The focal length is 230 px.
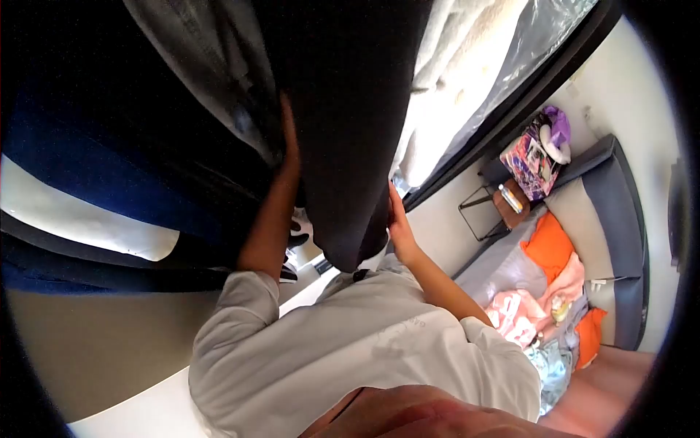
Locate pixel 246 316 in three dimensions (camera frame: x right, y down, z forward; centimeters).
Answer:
(-13.5, 14.3, 27.3)

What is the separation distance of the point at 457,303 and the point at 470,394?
0.25 m

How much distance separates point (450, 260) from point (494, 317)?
23.55 inches

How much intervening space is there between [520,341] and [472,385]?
1.37 m

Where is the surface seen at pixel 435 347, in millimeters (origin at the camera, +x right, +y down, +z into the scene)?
(125, 176, 244)

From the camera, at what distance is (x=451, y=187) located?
1556 millimetres

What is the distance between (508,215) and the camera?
3.619ft

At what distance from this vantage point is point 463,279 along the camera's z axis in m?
1.20

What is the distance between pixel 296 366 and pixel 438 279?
1.063 ft

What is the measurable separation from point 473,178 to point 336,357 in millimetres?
1746

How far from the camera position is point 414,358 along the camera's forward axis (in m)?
0.23

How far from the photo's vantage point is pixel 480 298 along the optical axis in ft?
3.35

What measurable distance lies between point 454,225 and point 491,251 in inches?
15.31

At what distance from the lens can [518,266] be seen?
1014mm

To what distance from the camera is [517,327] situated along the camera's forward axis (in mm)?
905

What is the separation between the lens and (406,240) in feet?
1.31

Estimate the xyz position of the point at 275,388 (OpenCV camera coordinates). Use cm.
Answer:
(-6.9, 18.2, 17.6)

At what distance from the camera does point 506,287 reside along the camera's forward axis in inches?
39.47
